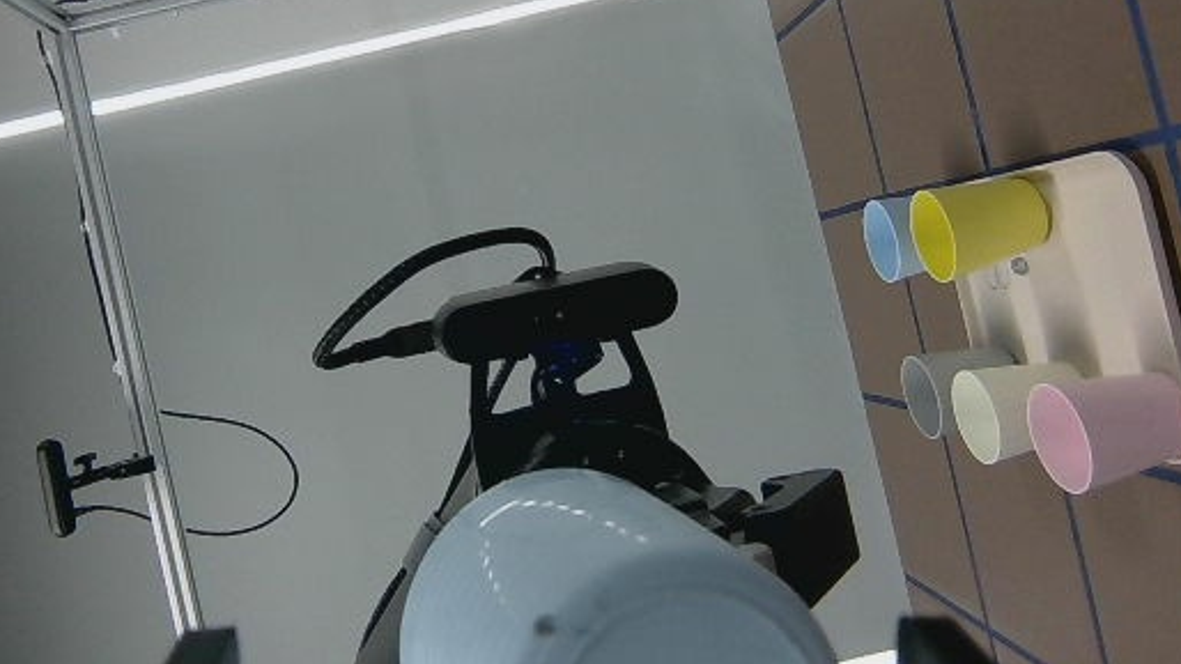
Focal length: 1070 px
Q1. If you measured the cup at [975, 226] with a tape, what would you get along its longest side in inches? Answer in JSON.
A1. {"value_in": 4.1}

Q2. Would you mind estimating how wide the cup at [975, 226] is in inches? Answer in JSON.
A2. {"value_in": 2.6}

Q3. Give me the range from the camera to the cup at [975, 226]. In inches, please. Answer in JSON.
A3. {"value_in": 33.0}

